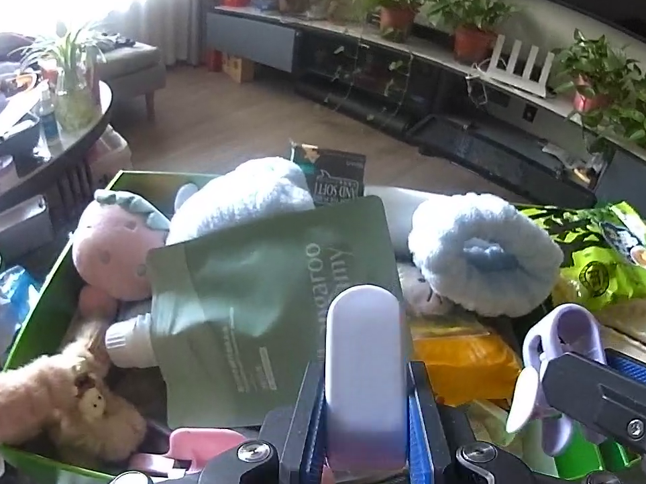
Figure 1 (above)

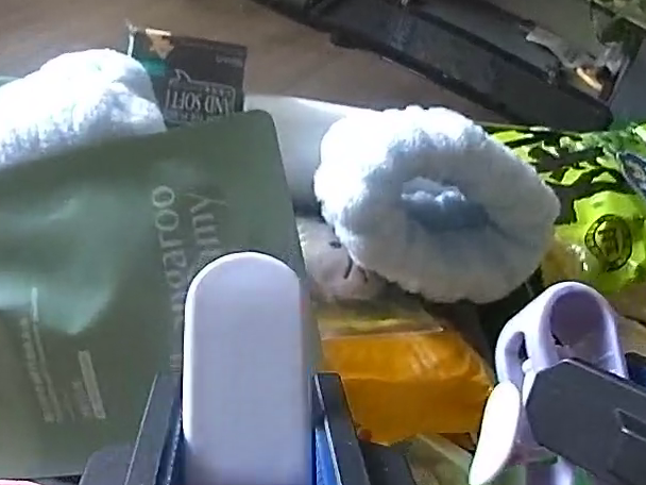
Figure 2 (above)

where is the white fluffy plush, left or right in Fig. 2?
Right.
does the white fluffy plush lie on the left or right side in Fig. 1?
Right.
